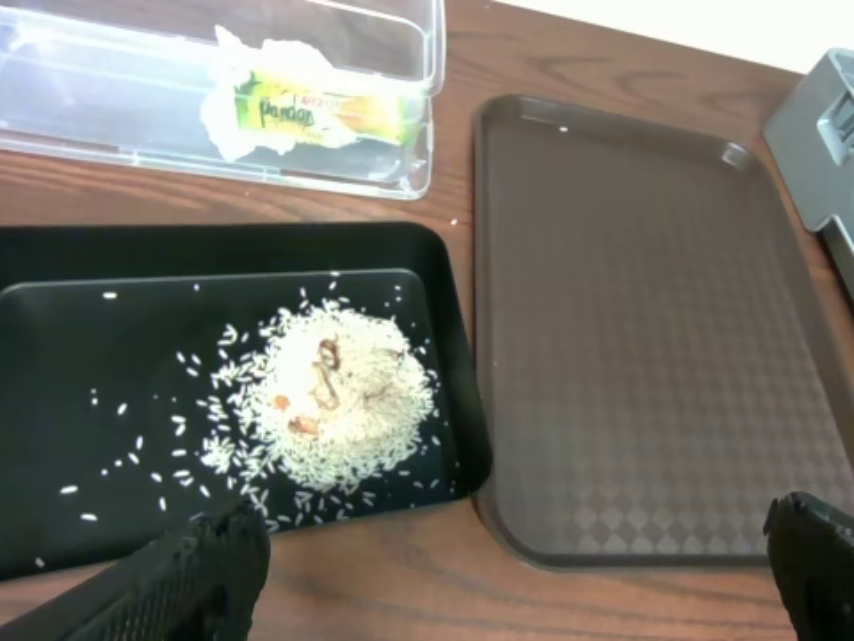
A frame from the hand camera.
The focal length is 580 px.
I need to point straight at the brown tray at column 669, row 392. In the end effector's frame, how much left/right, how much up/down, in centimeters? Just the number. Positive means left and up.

-11.5, -16.0

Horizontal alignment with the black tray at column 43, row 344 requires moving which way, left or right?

left

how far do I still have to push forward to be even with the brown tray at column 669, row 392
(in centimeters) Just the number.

28.6

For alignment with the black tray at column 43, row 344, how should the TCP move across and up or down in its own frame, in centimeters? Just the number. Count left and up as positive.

26.8, -8.3

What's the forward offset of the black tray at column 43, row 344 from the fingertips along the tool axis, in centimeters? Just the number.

21.6

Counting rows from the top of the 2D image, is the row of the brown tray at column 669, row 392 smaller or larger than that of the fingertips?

smaller

